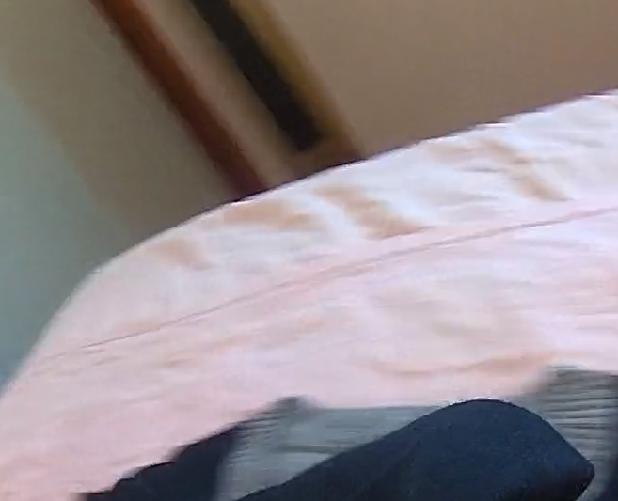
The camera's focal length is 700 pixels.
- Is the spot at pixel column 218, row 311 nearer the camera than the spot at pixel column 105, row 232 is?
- Yes
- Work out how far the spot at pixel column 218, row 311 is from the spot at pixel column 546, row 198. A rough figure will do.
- 26 centimeters
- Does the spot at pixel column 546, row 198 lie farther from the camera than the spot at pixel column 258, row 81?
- No
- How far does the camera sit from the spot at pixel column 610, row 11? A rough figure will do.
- 110 centimeters
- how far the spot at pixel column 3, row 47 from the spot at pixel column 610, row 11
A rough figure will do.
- 109 centimeters
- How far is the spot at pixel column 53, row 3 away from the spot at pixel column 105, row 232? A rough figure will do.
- 50 centimeters
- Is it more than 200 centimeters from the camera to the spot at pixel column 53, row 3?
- No
